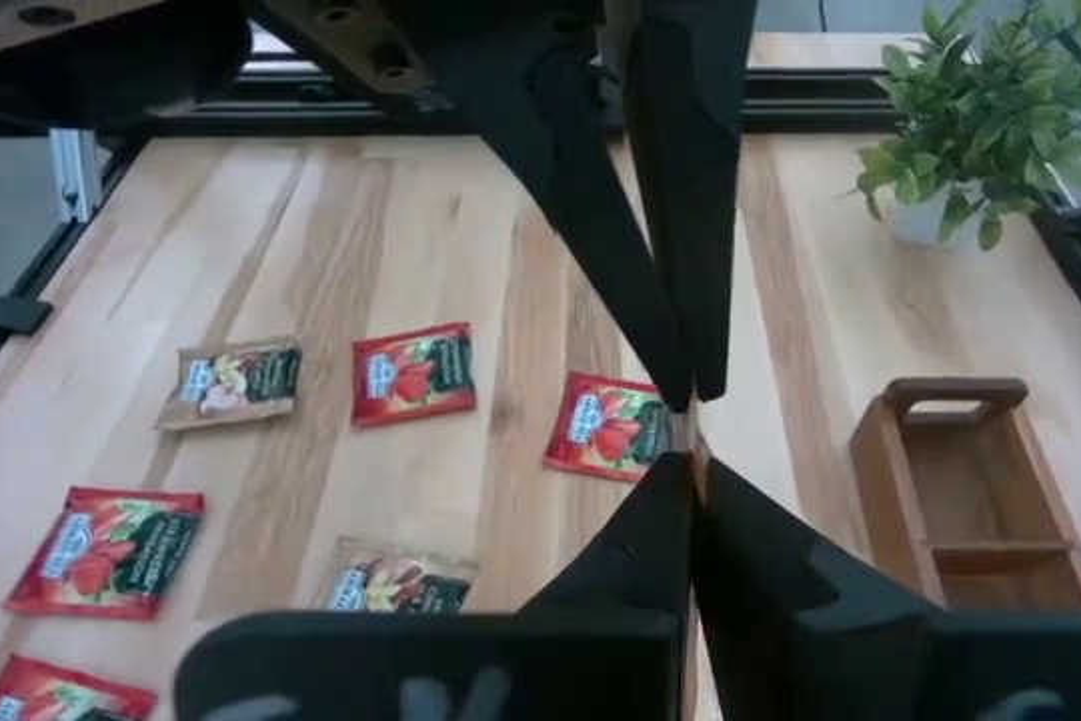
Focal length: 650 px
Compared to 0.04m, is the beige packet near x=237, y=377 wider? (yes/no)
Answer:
yes
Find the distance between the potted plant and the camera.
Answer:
~0.374m
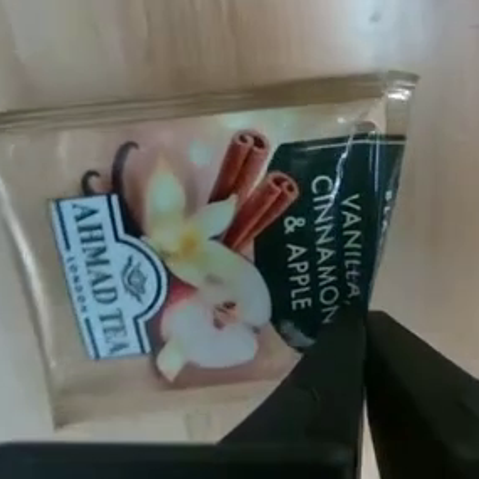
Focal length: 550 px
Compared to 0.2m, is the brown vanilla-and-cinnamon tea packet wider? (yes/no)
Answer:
no
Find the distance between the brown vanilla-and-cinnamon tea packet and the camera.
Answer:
~0.098m
